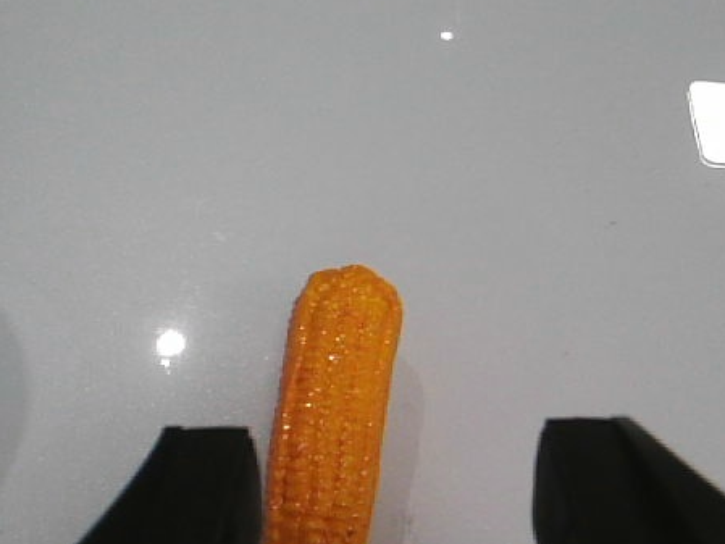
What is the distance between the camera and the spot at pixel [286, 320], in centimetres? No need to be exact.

36 cm

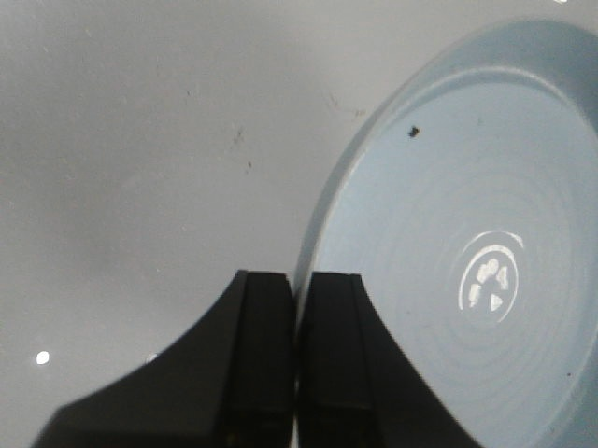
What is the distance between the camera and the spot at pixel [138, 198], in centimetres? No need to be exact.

22 cm

